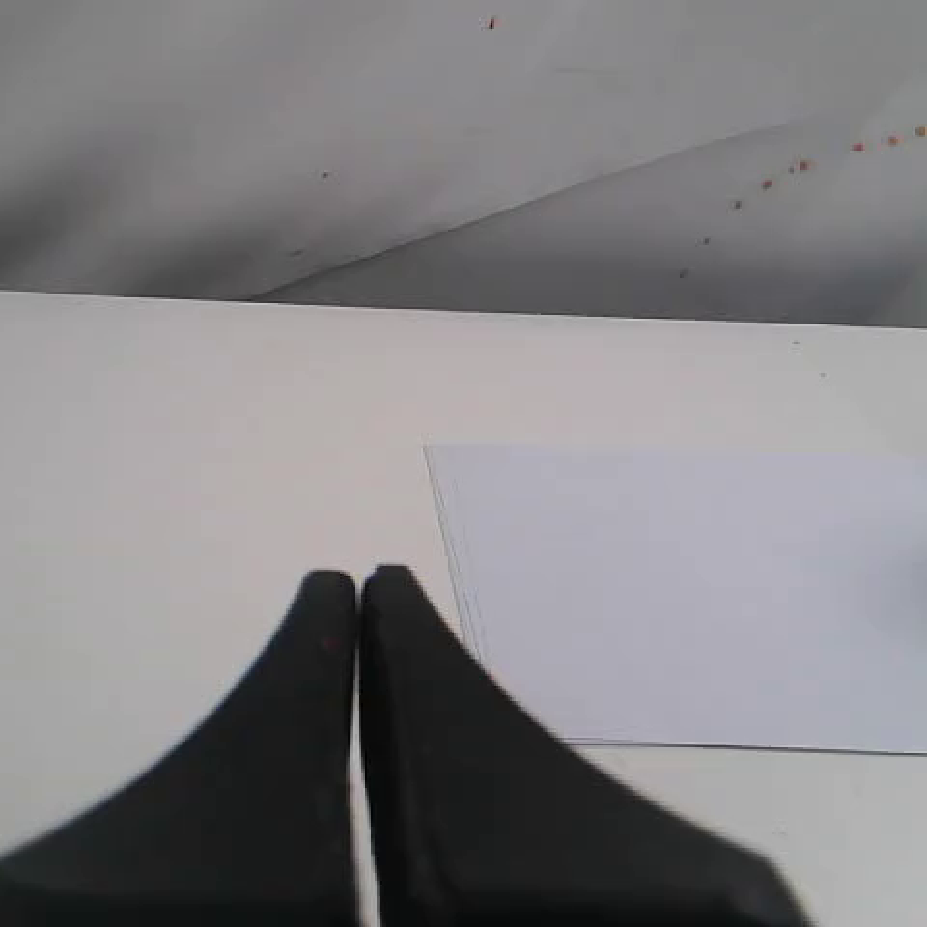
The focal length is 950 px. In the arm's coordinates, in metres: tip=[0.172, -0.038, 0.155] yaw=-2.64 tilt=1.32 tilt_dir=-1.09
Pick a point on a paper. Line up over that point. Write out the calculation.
Paper: pixel (703, 589)
Spot straight below the gripper: below the picture
Gap right in the picture ≈ 0.182 m
Gap up in the picture ≈ 0.244 m
Picture right, in the arm's axes = (cos(yaw), sin(yaw)) = (cos(-2.64), sin(-2.64)) = (-0.877, -0.481)
Picture up, in the arm's axes = (-sin(yaw), cos(yaw)) = (0.481, -0.877)
Move = gap right × picture right + gap up × picture up = 0.182 × (-0.877, -0.481) + 0.244 × (0.481, -0.877) = (-0.042, -0.302) m
Target = tip + move = (0.172, -0.038) + (-0.042, -0.302) = (0.130, -0.340) m
Length of the move = √((-0.042)² + (-0.302)²) = 0.305 m
Already lined up (within 0.02 m)? 0.305 ≥ 0.02, so no
